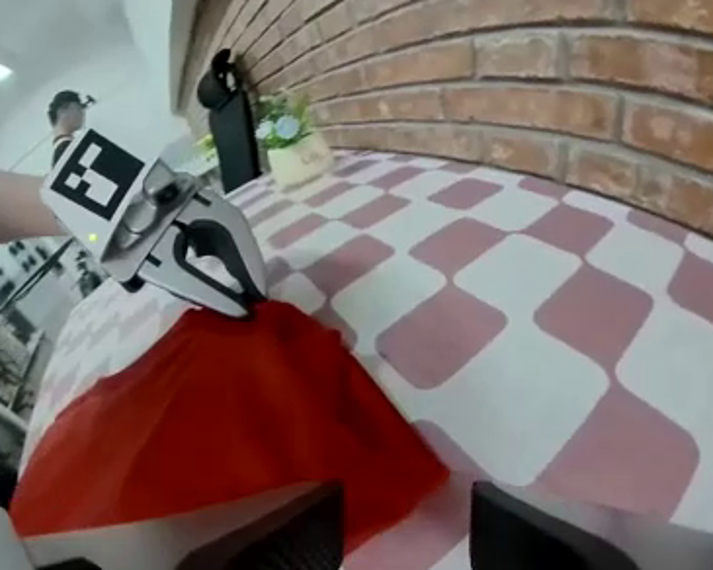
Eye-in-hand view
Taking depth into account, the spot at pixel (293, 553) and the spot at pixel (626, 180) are 38.9 cm apart.
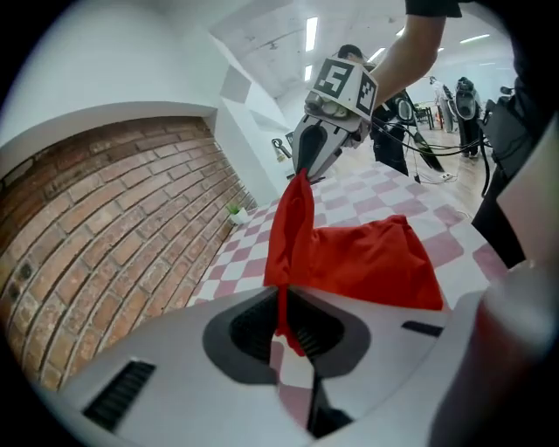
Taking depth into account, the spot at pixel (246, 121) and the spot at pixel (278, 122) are 215.7 cm apart.
